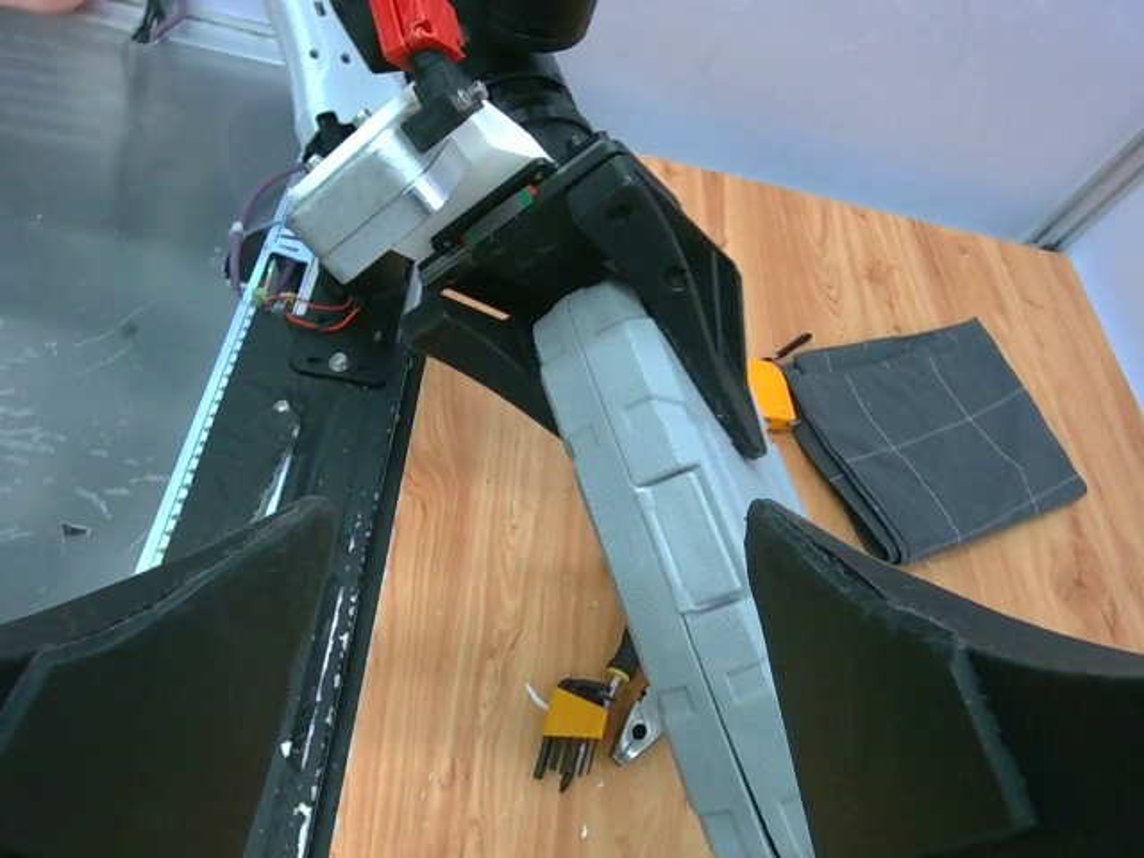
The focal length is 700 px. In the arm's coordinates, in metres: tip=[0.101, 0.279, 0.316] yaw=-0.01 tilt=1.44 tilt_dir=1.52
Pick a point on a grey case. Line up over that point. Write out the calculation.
Grey case: pixel (669, 490)
Spot straight below the gripper: (421, 735)
Gap right in the image ≈ 0.053 m
Gap up in the image ≈ 0.036 m
Image right, in the arm's axes = (cos(yaw), sin(yaw)) = (cos(-0.01), sin(-0.01)) = (1.000, -0.010)
Image up, in the arm's axes = (-sin(yaw), cos(yaw)) = (0.010, 1.000)
Move = gap right × image right + gap up × image up = 0.053 × (1.000, -0.010) + 0.036 × (0.010, 1.000) = (0.053, 0.035) m
Goal = tip + move = (0.101, 0.279) + (0.053, 0.035) = (0.154, 0.314) m
Distance to move = √(0.053² + 0.035²) = 0.064 m
Lined up already (within 0.02 m)? 0.064 ≥ 0.02, so no
